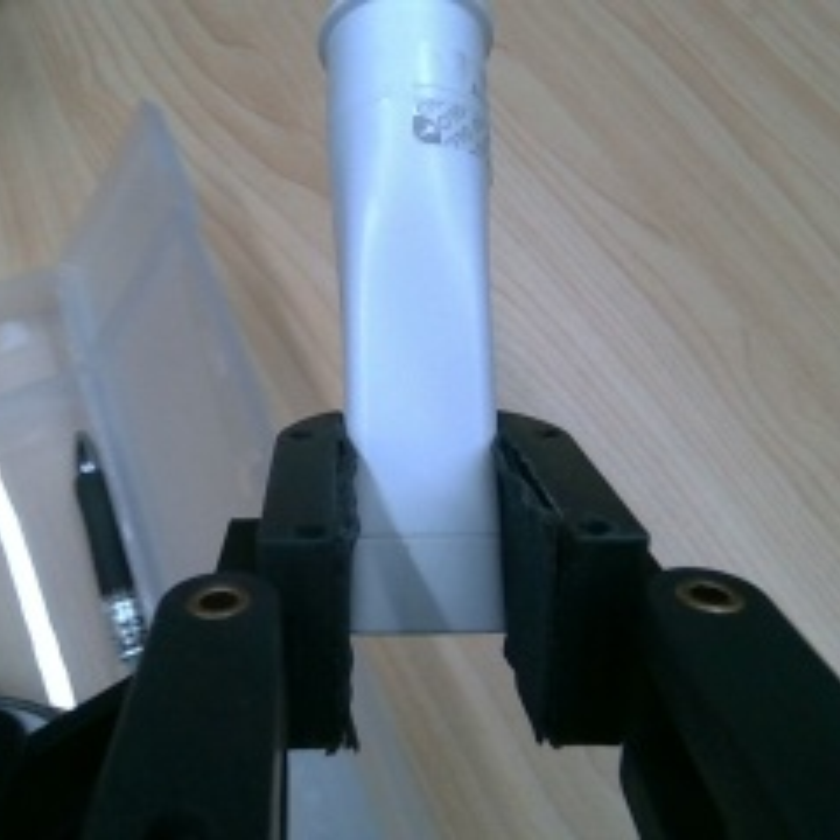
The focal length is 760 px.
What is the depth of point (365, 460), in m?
0.10
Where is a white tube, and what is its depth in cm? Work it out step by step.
Position in the image: (414, 299)
Edge pixels: (344, 318), (487, 315)
Size in the image = √((487 − 344)² + (318 − 315)²) = 143 px
Real size ≈ 1.9 cm
Depth = focal length × real size ÷ size in the image = 760 × 1.9 ÷ 143 = 10.1 cm
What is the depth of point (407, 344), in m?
0.10
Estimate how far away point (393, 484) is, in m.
0.10
